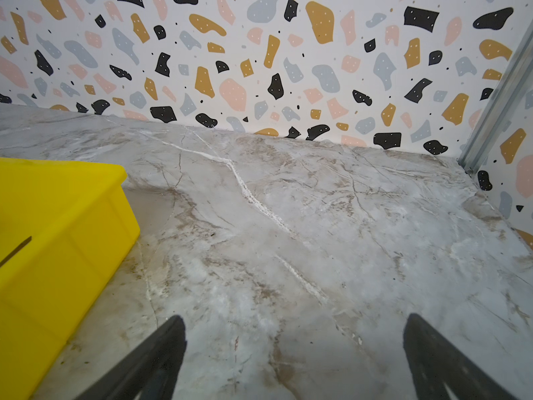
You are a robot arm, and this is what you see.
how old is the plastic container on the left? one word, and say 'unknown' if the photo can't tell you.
unknown
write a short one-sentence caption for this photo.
a yellow container sits on a marbled surface in front of a colorful terrazzo-patterned backdrop.
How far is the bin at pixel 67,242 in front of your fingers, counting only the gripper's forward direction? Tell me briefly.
0.065 m from the fingertips.
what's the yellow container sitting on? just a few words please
a grey marble-look surface
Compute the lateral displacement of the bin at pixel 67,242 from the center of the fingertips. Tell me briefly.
From here, 0.163 m left.
